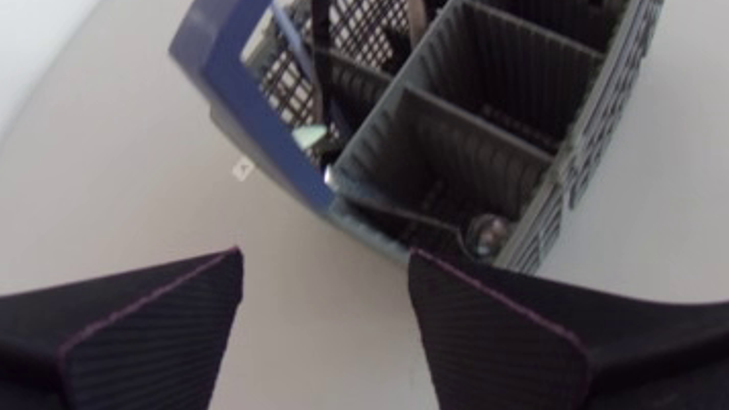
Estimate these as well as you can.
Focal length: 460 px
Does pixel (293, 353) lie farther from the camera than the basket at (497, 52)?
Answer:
Yep
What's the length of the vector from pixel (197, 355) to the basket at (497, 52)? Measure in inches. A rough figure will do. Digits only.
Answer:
8
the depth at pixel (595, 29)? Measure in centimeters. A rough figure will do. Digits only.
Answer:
20
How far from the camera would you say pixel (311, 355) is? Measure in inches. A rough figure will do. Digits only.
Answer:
11
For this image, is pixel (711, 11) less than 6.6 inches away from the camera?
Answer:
Nope
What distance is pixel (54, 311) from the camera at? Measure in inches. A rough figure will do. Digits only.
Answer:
2
